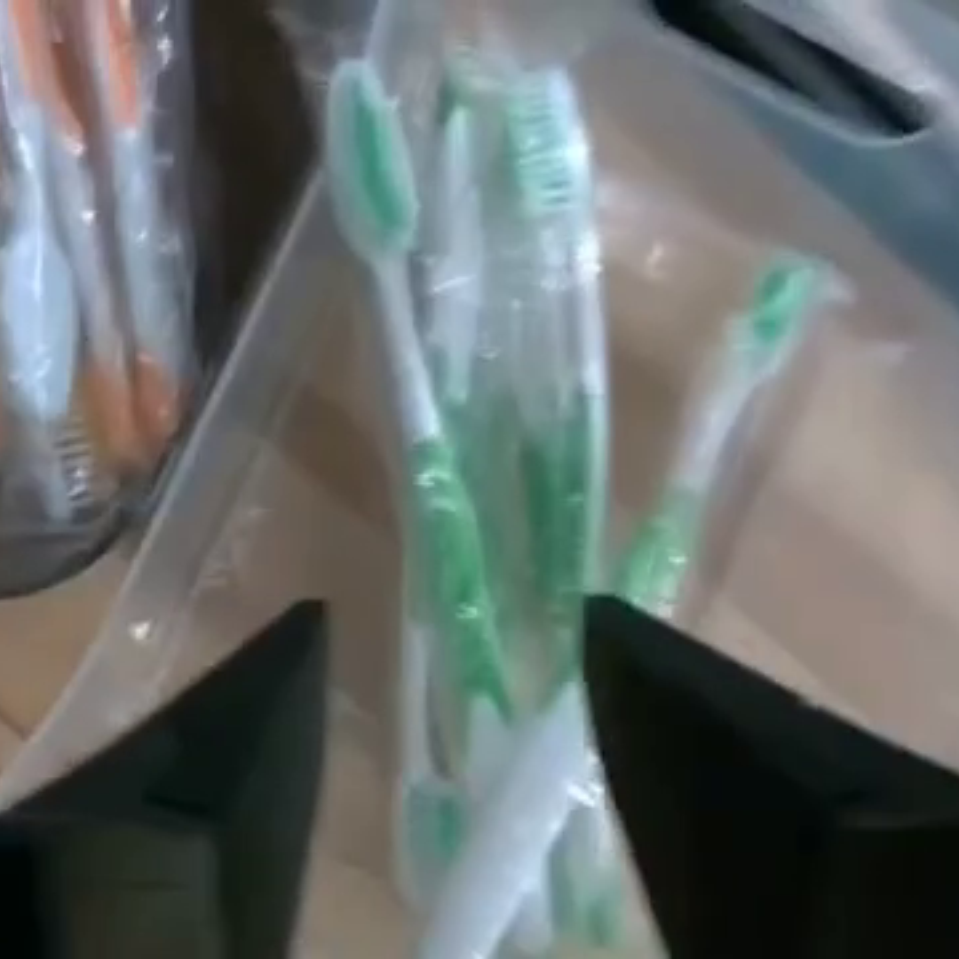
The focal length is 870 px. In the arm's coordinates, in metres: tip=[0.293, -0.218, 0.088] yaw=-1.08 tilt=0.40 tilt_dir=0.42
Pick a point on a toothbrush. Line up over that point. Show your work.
Toothbrush: pixel (118, 57)
Going straight down, the gripper lands at: (430, 584)
Error right in the image: about -0.059 m
Error up in the image: about 0.100 m
Image right, in the arm's axes = (cos(yaw), sin(yaw)) = (cos(-1.08), sin(-1.08)) = (0.471, -0.882)
Image up, in the arm's axes = (-sin(yaw), cos(yaw)) = (0.882, 0.471)
Move = error right * image right + error up * image up = -0.059 * (0.471, -0.882) + 0.100 * (0.882, 0.471) = (0.060, 0.099) m
Goal = tip + move = (0.293, -0.218) + (0.060, 0.099) = (0.353, -0.119) m
Distance to move = sqrt(0.060^2 + 0.099^2) = 0.116 m
Lined up already (within 0.02 m)? 0.116 >= 0.02, so no
